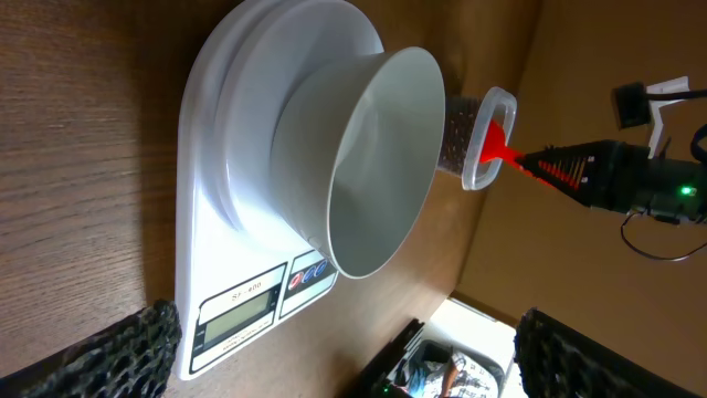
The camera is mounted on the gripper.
[INFO] the scale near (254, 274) forward separation from the gripper tips along the gripper's pointing direction: 10.4 centimeters
[INFO] the scale L/R of the gripper: Left
